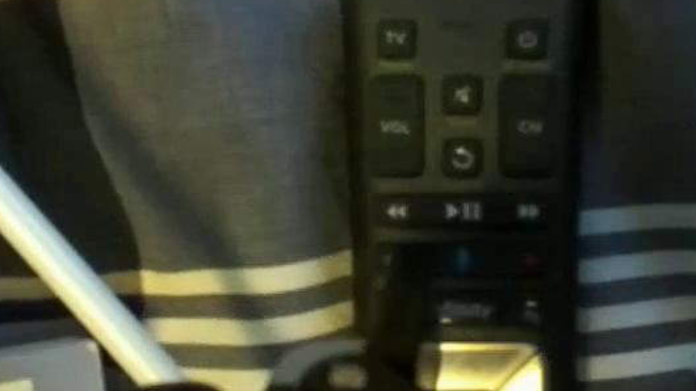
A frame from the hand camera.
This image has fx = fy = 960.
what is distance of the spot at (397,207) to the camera approx. 194mm
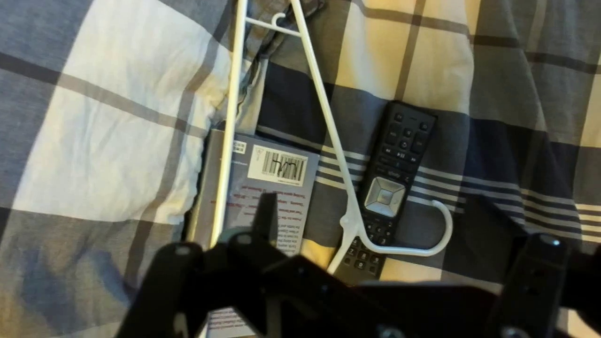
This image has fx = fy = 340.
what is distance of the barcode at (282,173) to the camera approx. 309mm
